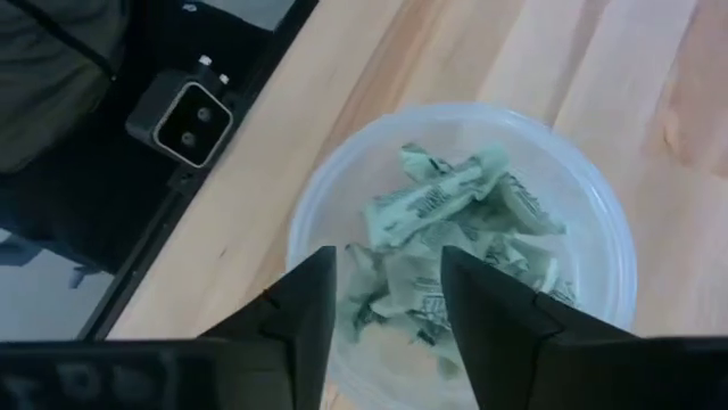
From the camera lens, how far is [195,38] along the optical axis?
0.56m

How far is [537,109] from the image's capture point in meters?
0.21

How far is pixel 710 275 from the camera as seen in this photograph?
0.556 feet

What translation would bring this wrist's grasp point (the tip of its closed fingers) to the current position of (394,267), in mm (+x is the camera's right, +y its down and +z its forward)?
(1, 3, 15)

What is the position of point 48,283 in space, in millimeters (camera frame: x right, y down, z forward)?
(-675, 172, 796)

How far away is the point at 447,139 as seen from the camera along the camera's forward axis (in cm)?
13.9

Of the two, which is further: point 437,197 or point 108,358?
point 437,197

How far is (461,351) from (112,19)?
0.64 metres

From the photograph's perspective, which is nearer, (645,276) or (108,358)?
(108,358)

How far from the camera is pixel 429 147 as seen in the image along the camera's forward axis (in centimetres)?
14.2

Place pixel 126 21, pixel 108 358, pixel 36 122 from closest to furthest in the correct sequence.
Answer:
pixel 108 358
pixel 36 122
pixel 126 21

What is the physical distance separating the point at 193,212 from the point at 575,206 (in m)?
0.22

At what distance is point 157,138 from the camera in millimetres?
207

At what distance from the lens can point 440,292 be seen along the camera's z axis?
0.384 ft

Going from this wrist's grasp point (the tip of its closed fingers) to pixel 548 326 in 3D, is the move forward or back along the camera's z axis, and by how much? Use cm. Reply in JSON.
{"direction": "back", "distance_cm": 4.7}

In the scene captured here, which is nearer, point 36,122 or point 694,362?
point 694,362

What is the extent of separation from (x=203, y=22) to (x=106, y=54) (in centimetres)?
14.5

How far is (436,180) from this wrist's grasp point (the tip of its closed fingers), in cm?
3.6

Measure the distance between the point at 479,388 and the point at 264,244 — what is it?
0.549 feet

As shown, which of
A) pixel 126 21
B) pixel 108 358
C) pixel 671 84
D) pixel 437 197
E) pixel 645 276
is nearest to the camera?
pixel 108 358

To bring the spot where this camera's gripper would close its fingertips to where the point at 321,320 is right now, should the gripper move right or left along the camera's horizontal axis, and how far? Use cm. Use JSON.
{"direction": "left", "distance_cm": 1.9}

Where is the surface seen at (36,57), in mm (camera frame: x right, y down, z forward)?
(-392, -177, 446)

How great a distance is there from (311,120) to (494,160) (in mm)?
148

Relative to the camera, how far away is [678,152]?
18.9 centimetres

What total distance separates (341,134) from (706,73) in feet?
0.67

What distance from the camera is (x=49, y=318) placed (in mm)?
782

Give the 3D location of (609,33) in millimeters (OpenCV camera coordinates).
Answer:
(148, -101, 219)
